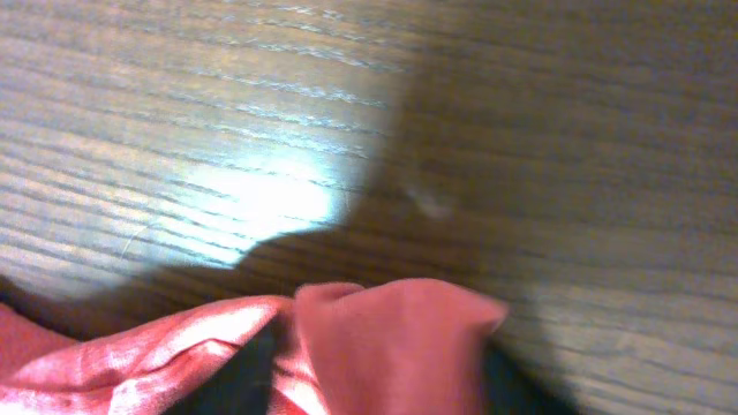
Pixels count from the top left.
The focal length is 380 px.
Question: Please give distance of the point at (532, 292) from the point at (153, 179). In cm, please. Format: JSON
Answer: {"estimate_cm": 11.7}

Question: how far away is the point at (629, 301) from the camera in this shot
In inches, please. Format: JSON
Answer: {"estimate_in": 4.1}

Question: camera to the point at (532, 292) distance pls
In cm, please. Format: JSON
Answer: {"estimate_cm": 10.7}

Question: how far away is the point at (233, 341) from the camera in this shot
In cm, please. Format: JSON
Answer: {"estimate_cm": 10.8}

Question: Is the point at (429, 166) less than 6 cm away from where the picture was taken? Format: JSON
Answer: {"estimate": false}

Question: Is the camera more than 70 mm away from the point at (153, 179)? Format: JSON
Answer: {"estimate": true}

